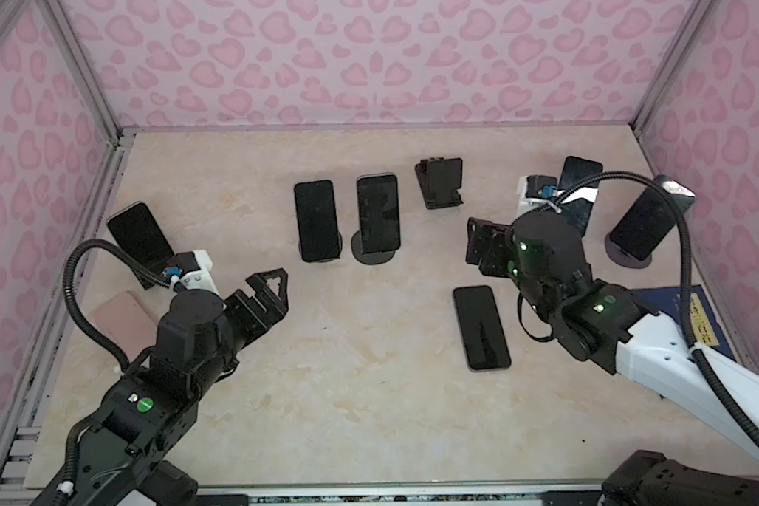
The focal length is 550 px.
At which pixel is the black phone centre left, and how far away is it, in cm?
(317, 221), 96.8 cm
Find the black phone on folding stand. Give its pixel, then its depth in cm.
(476, 320), 93.6 cm
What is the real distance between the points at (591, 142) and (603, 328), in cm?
74.4
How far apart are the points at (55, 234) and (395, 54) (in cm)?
74.8
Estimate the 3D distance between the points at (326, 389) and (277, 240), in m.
0.297
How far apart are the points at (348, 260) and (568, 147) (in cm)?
55.9
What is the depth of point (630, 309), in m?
0.577
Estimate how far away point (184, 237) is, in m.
1.053
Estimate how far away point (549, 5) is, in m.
1.039
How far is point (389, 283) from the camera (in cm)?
98.8
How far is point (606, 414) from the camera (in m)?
0.849
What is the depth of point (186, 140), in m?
1.216
